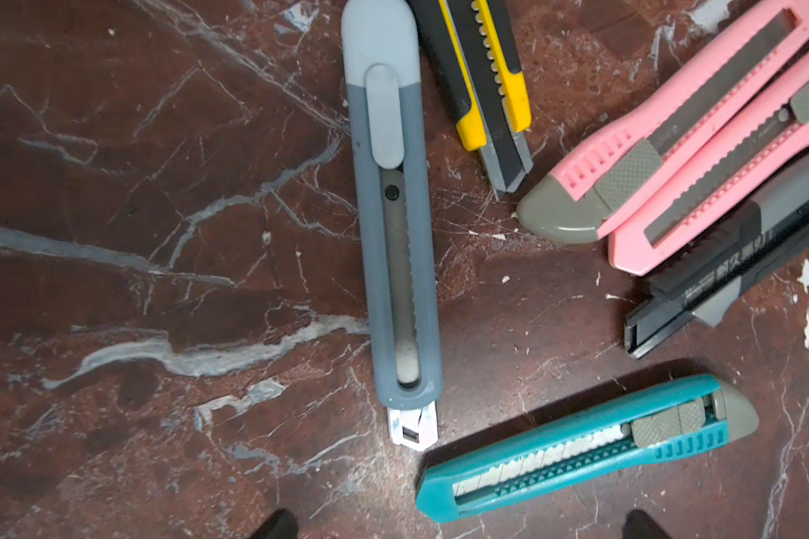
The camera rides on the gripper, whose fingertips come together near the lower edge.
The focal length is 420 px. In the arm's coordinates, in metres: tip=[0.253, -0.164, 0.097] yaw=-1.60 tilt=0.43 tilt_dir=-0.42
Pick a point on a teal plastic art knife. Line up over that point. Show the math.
Teal plastic art knife: pixel (684, 417)
Where the gripper would land: (431, 413)
Offset right in the image ≈ 0.111 m
Offset up in the image ≈ -0.006 m
Image right, in the arm's axes = (cos(yaw), sin(yaw)) = (cos(-1.60), sin(-1.60)) = (-0.029, -1.000)
Image up, in the arm's axes = (-sin(yaw), cos(yaw)) = (1.000, -0.029)
Move = offset right · image right + offset up · image up = 0.111 · (-0.029, -1.000) + (-0.006) · (1.000, -0.029) = (-0.009, -0.111) m
New position = tip + move = (0.253, -0.164) + (-0.009, -0.111) = (0.244, -0.275) m
Distance to move = √((-0.009)² + (-0.111)²) = 0.111 m
Lined up before the move (within 0.02 m)? 0.111 ≥ 0.02, so no
